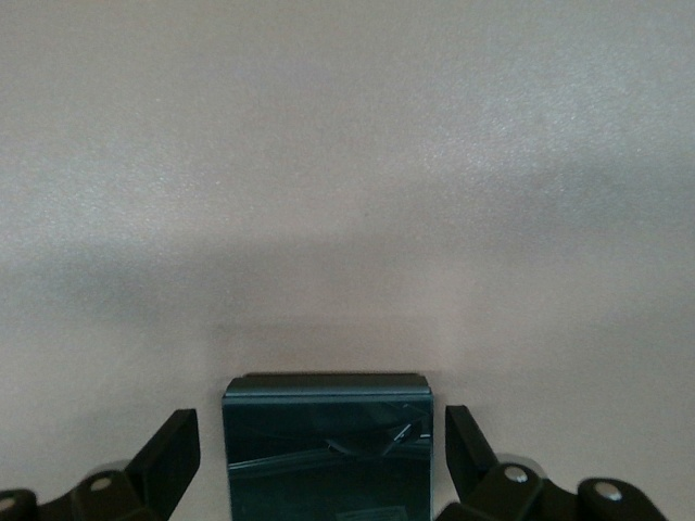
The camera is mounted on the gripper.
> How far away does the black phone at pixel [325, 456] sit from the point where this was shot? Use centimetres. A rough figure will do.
Approximately 14 cm.
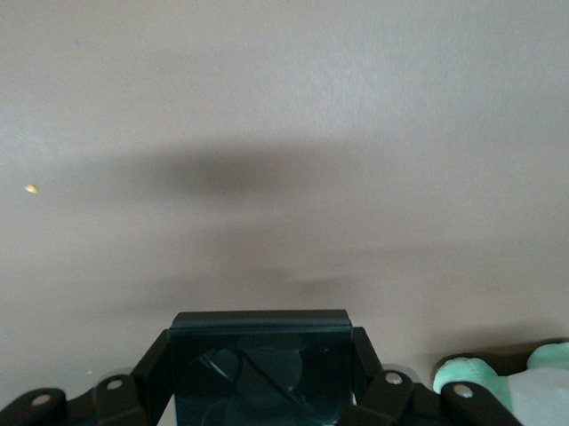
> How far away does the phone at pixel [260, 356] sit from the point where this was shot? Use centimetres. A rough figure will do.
Approximately 13 cm.
